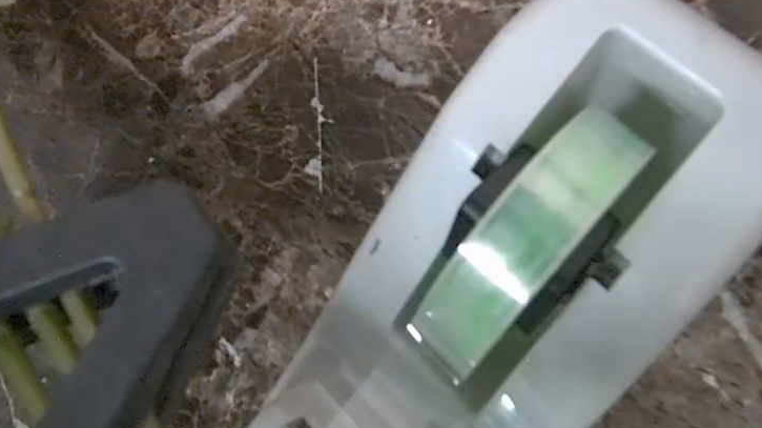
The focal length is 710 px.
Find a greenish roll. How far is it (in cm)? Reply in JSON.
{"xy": [594, 157], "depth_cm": 10.7}
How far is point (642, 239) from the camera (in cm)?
11.4
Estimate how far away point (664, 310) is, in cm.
11.3
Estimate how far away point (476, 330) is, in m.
0.111
